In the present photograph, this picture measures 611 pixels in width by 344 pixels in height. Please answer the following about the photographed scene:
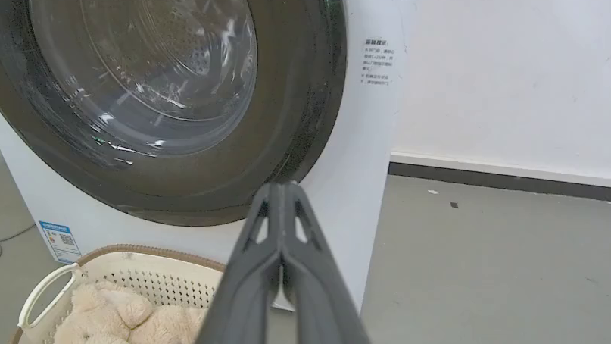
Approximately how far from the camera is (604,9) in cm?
78.5

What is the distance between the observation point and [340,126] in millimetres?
443

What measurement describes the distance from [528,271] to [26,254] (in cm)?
110.6

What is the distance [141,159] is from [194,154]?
0.085 metres

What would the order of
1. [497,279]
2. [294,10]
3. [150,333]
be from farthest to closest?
[497,279], [150,333], [294,10]

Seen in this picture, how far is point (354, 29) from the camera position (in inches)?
15.03

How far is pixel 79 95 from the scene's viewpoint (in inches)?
20.07

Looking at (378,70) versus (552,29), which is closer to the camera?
(378,70)

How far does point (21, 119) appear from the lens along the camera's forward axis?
0.491 metres

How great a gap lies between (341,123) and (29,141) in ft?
1.489

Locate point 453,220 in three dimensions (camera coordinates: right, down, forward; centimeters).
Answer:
(36.1, 12.0, 93.7)

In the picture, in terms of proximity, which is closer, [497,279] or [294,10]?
[294,10]

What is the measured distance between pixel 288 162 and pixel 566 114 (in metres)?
0.802

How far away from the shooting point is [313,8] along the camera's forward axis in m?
0.341

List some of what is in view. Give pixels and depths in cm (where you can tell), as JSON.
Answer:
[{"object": "cream perforated basket", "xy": [41, 290]}, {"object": "white washing machine", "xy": [375, 132], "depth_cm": 43.9}]

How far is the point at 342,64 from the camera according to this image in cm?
36.0

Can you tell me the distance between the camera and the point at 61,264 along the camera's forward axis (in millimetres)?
772

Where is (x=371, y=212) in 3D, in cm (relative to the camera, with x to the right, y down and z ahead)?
(8.7, 5.5, 50.7)
